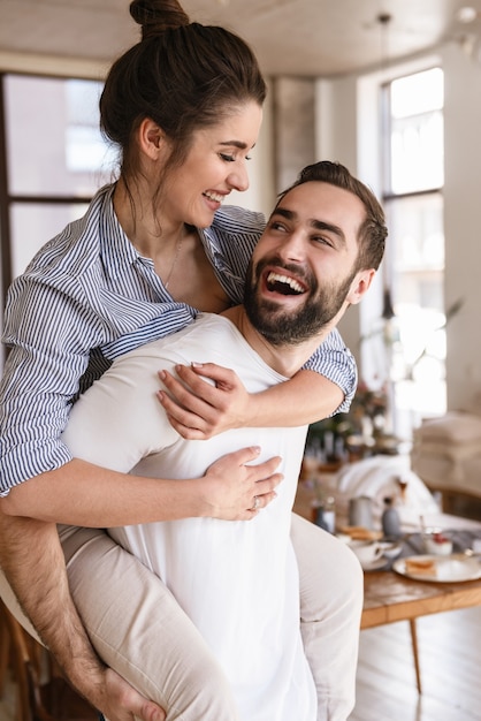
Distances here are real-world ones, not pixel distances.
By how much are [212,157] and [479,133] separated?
21.8 feet

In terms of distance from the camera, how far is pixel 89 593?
70.3 inches

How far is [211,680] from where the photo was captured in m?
1.66

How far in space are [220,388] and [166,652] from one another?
47 centimetres

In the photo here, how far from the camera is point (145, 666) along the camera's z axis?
5.61ft

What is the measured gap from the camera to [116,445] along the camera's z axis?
171cm

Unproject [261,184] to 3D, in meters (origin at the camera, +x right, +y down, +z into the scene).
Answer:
(0.21, -1.72, 9.55)

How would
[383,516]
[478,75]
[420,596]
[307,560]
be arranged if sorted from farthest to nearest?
[478,75] > [383,516] > [420,596] > [307,560]

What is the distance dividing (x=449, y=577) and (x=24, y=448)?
2.14m

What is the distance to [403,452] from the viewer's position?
29.1 feet

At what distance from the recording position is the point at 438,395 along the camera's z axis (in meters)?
8.80

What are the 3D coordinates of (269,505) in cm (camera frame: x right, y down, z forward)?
(6, 28, 188)

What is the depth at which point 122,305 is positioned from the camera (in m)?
1.80

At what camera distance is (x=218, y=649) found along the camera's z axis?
179 cm

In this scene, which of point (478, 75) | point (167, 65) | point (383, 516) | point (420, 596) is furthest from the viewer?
point (478, 75)

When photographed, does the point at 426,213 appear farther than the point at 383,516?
Yes

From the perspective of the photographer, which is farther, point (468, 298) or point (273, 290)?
point (468, 298)

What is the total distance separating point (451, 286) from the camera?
330 inches

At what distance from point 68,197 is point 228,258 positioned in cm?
719

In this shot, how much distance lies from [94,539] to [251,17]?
21.0 ft

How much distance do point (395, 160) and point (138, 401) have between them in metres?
8.11

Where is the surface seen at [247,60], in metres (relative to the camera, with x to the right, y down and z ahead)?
(0.01, -0.58, 1.88)

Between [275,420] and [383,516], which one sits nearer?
[275,420]
